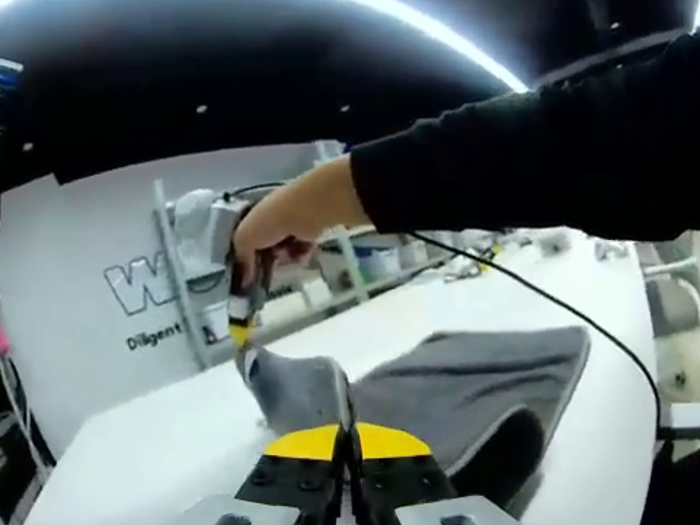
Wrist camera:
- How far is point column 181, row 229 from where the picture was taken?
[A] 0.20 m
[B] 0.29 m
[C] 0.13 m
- B
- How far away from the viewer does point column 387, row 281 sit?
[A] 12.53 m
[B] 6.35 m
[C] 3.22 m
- C
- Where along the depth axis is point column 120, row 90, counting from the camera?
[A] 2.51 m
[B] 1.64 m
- B
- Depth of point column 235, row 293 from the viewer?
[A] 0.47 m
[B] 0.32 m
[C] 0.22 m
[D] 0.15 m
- B
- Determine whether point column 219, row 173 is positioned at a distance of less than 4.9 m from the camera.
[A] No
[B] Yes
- B
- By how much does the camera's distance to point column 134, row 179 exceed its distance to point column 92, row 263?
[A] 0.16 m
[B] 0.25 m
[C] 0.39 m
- C
